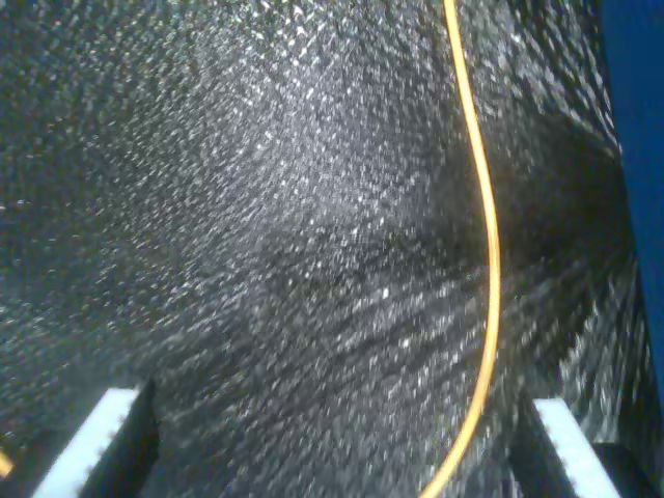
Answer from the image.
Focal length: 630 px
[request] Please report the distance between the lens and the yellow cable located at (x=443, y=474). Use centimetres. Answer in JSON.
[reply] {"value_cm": 35.2}
